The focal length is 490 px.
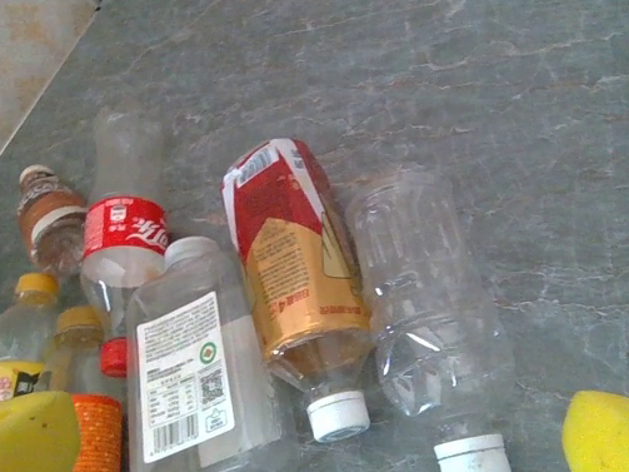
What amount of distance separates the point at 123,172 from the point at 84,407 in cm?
18.3

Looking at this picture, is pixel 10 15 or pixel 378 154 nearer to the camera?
pixel 378 154

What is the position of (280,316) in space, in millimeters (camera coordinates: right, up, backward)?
(-18, -43, -261)

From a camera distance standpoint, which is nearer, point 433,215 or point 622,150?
point 433,215

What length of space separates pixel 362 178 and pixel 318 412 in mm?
173

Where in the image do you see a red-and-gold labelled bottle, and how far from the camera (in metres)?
(295,272), 0.267 metres

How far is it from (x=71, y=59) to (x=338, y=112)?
43.5 cm

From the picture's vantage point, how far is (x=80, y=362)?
35.2 cm

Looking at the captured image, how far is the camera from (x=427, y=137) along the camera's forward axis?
349 millimetres

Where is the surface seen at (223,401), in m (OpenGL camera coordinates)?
(-0.049, -0.089, -0.264)

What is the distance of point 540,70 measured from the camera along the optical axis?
333mm

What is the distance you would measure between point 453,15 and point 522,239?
207mm

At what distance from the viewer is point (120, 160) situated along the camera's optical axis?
16.04 inches

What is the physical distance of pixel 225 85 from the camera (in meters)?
0.47

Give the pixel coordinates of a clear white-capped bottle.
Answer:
(433, 309)

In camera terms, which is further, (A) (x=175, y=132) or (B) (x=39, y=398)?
(A) (x=175, y=132)

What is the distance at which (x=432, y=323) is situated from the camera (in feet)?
0.76

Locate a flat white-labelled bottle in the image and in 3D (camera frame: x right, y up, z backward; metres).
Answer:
(195,372), at (-0.069, -0.079, -0.284)

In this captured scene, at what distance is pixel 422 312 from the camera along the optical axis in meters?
0.23

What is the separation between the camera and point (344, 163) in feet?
1.21
